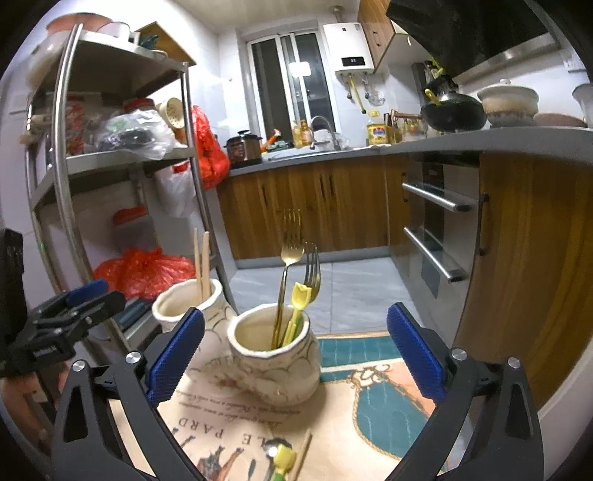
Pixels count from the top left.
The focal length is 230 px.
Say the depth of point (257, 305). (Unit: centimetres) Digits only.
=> 131.2
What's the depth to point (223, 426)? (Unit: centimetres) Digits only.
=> 18.3
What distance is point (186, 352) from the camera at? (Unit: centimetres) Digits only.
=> 8.5
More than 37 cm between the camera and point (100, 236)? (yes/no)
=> yes
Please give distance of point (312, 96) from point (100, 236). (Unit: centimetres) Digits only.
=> 205.6
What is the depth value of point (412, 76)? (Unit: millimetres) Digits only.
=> 1306
